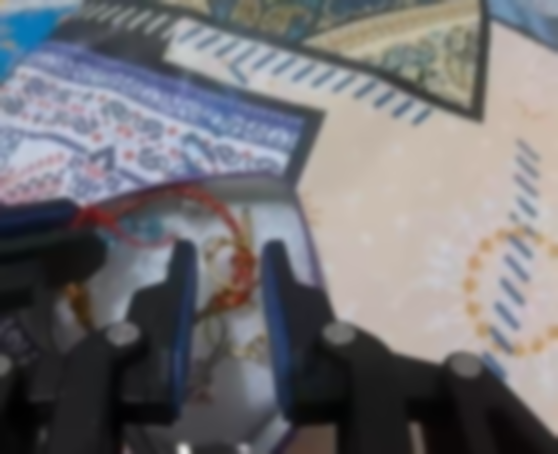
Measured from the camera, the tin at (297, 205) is 13.3 centimetres away.
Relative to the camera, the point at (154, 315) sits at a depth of 8.8 centimetres.
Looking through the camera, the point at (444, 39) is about 19.6 centimetres away.
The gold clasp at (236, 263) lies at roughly 13.6 centimetres from the camera.
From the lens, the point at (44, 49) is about 18.6 centimetres away.
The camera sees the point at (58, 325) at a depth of 12.5 centimetres.
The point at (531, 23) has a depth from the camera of 21.4 centimetres.
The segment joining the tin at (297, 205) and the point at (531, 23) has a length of 21.8 centimetres.
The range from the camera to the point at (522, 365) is 13.7 centimetres.
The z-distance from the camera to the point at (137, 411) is 7.0 centimetres.
